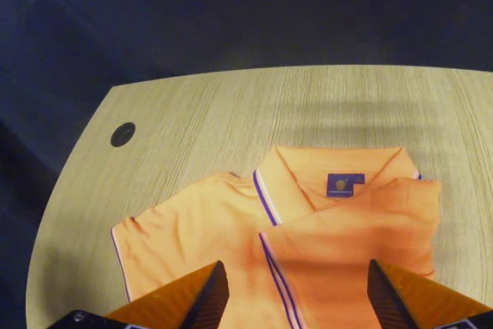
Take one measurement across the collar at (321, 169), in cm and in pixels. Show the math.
Actual span ≈ 16.0 cm
Endpoints: (257, 191), (392, 147)
Span in the image = √((392 - 257)² + (191 - 147)²) = 142 px
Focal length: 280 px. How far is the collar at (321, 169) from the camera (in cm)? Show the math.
Depth = focal length × actual span / span in the image = 280 × 16.0 / 142 = 31.5 cm
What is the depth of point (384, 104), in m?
0.35
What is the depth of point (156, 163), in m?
0.36
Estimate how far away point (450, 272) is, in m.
0.21
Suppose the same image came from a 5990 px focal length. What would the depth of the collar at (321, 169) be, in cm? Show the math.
Depth = focal length × actual span / span in the image = 5990 × 16.0 / 142 = 674.9 cm
